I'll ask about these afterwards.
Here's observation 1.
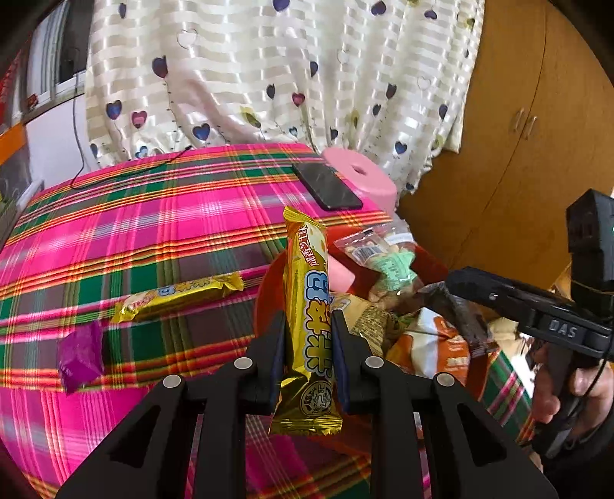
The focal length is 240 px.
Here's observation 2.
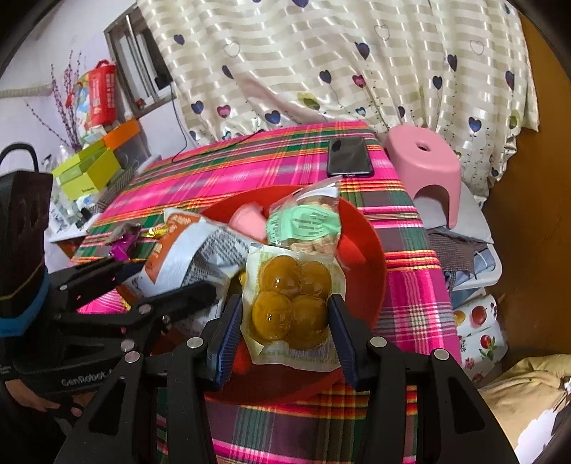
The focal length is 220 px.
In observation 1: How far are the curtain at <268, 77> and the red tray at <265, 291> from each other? approx. 58.1cm
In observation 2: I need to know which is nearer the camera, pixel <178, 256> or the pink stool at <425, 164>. pixel <178, 256>
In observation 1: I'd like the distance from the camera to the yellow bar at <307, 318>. approx. 10.6cm
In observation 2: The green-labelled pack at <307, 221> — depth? approx. 18.0cm
